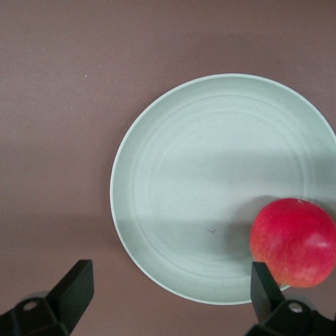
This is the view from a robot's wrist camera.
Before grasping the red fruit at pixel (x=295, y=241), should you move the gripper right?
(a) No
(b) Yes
(b)
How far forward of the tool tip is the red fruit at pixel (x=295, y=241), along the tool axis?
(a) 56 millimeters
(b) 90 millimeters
(a)
